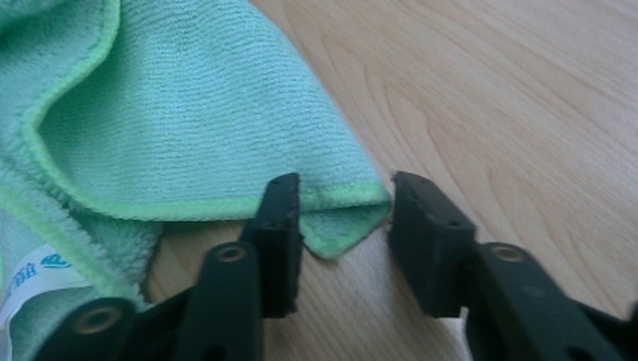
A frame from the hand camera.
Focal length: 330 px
**From the camera's point of view, is the spot at pixel (x=307, y=214) or the spot at pixel (x=440, y=215) farther away?
Options: the spot at pixel (x=307, y=214) | the spot at pixel (x=440, y=215)**
the spot at pixel (x=307, y=214)

**Find out if the spot at pixel (x=130, y=280) is farther than 0.18 m from the camera
Options: Yes | No**
No

**What is the true 3D distance from the spot at pixel (x=130, y=280) to the spot at pixel (x=440, y=215)?
Options: 0.081 m | 0.178 m | 0.388 m | 0.847 m**
0.081 m

**What's the distance to the spot at pixel (x=217, y=241) from the camera position?
Options: 0.153 m | 0.241 m | 0.098 m | 0.380 m**
0.098 m

**What is the distance between the camera and the spot at pixel (x=343, y=211)?
Options: 0.190 m | 0.093 m | 0.045 m | 0.022 m**
0.093 m

